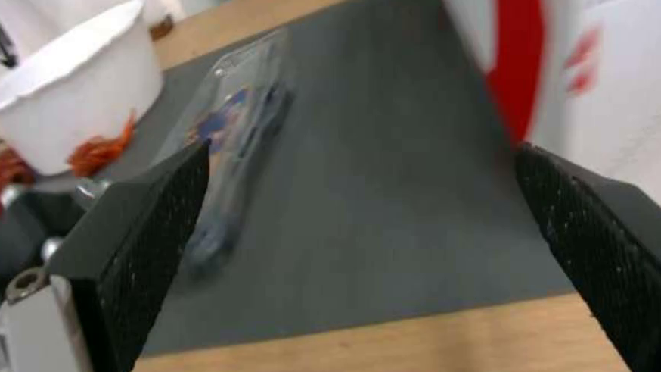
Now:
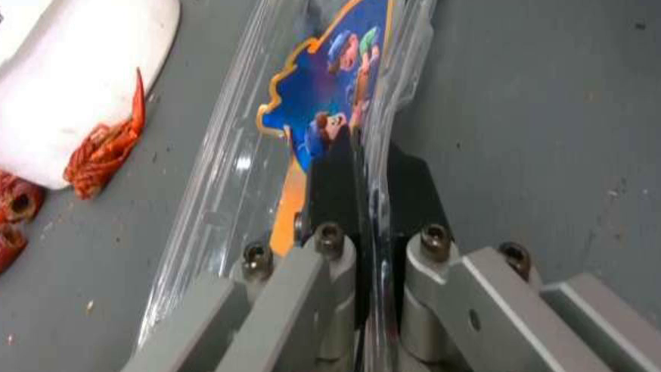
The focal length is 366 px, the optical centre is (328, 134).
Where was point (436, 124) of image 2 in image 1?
[278, 155]
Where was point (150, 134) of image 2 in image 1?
[129, 150]
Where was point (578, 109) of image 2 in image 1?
[324, 154]
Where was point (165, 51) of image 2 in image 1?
[149, 106]
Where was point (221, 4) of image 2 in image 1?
[192, 88]
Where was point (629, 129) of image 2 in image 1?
[334, 161]
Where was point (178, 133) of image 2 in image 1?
[151, 150]
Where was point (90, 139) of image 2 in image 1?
[89, 142]
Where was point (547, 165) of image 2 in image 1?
[308, 170]
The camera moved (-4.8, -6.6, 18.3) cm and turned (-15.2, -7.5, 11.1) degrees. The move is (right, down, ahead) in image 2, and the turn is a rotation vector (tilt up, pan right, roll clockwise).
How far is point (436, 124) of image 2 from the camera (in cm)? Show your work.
In image 1: (278, 155)
Lens distortion: small
Corrected for the turn = (278, 155) rotated by (15.2, 7.5, -11.1) degrees = (321, 62)
Disparity in x = 321 - 436 = -115 px
Pixels from centre = 321 - 328 = -7 px
Depth = (focal length * move right - pixels from centre * move ahead) / disparity = (366 * (-4.8) - (-7) * 18.3) / (-115) = (-1756.8 - (-128.1)) / (-115) = -1628.7 / (-115) = 14.2 cm
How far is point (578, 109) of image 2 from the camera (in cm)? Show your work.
In image 1: (324, 154)
Lens distortion: small
Corrected for the turn = (324, 154) rotated by (15.2, 7.5, -11.1) degrees = (367, 52)
Disparity in x = 367 - 578 = -211 px
Pixels from centre = 367 - 328 = 39 px
Depth = (focal length * move right - pixels from centre * move ahead) / disparity = (366 * (-4.8) - 39 * 18.3) / (-211) = (-1756.8 - 713.7) / (-211) = -2470.5 / (-211) = 11.7 cm
